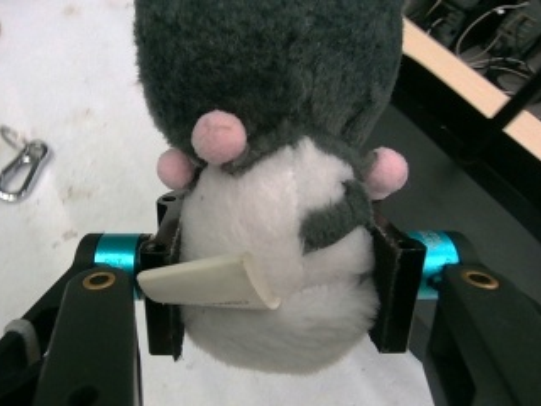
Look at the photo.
Q1. Claim one: the small silver carabiner clip at pixel (31,158) sits left of the plush toy at pixel (267,71). Claim two: the small silver carabiner clip at pixel (31,158) sits right of the plush toy at pixel (267,71). Which claim is true, the second claim or the first claim?
(A) the first claim (B) the second claim
A1. A

Q2. After rotating the photo 90 degrees counterclockwise, is the plush toy at pixel (267,71) higher or lower than the small silver carabiner clip at pixel (31,158)?
(A) lower (B) higher
A2. B

Q3. Leaving out the nearer of the plush toy at pixel (267,71) and the small silver carabiner clip at pixel (31,158) to the camera, is the small silver carabiner clip at pixel (31,158) the one left?
(A) yes (B) no
A3. A

Q4. If someone denied that the small silver carabiner clip at pixel (31,158) is farther from the camera than the plush toy at pixel (267,71), would they be wrong or right?
(A) wrong (B) right
A4. A

